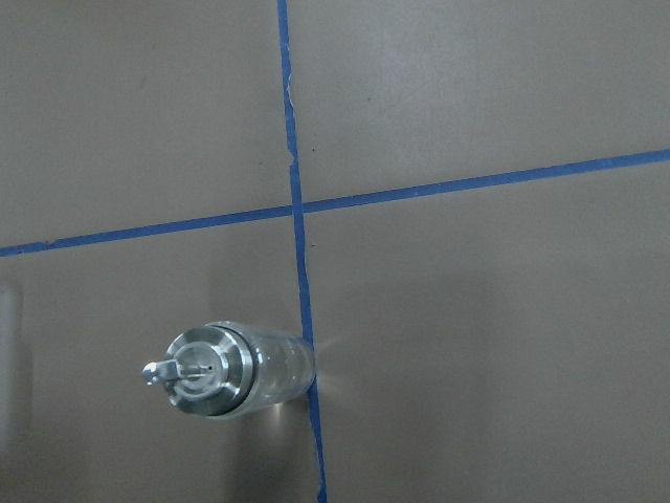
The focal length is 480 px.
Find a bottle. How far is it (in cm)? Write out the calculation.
Pixel: (224, 369)
Opposite edges: (214, 323), (243, 412)
Apparent span = sqrt((243 - 214)**2 + (412 - 323)**2) = 94 px
True span ~ 5.7 cm
Distance from the camera = focal length * true span / apparent span = 480 * 5.7 / 94 = 29.1 cm
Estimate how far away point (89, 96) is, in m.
0.53
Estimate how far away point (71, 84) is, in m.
0.53
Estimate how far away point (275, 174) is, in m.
0.48
